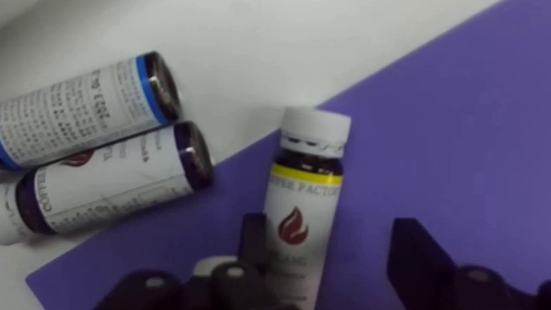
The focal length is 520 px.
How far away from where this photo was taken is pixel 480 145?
187mm

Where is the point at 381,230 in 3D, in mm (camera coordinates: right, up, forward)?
(38, -28, 191)

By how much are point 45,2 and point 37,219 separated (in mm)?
76

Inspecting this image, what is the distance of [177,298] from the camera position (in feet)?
0.37

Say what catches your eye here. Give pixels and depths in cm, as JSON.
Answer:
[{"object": "purple mat", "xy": [525, 109], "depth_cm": 18.6}, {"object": "small bottle", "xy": [304, 217], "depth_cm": 16.4}]

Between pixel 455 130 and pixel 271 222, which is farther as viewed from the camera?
pixel 455 130

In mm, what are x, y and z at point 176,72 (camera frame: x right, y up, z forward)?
(-35, 29, 183)

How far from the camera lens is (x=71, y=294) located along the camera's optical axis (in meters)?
0.19

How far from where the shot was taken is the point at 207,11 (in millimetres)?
181

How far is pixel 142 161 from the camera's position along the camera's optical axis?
0.540ft

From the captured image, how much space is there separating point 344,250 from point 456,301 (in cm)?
7.7

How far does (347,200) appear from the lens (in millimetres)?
189

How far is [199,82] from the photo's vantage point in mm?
184

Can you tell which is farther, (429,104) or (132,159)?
(429,104)

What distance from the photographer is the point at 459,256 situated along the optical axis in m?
0.19

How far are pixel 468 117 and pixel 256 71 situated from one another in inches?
2.96

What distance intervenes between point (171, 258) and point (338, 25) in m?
0.10
